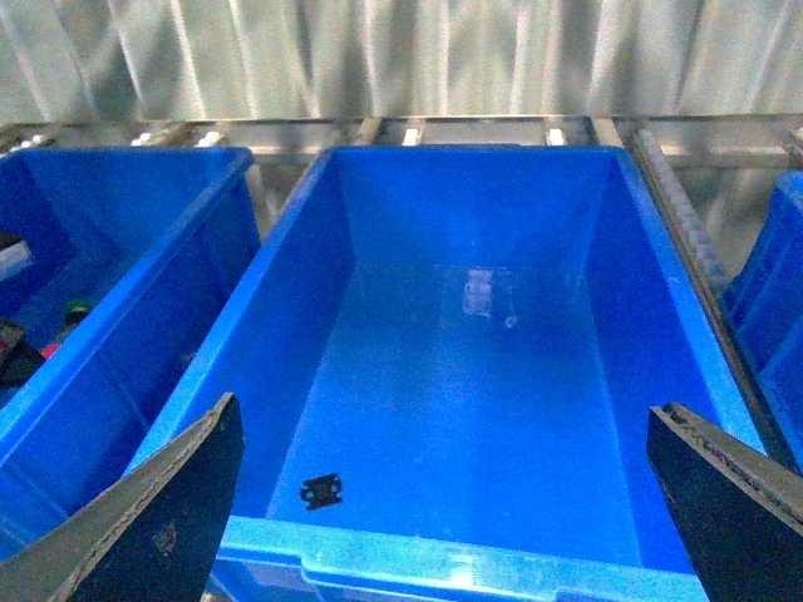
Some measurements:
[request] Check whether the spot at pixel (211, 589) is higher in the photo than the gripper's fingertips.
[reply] No.
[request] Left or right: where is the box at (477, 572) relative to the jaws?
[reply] To bring the tool in line with the box at (477, 572), nudge it right.
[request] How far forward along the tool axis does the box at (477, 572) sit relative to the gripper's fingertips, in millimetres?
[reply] Only counting the approach direction, the box at (477, 572) is forward of the fingertip plane by 59 mm.
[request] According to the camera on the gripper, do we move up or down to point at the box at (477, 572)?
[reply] For pointing at the box at (477, 572), the required shift in the wrist image is down.
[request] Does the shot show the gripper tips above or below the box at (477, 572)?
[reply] In the shot, the gripper tips are above the box at (477, 572).
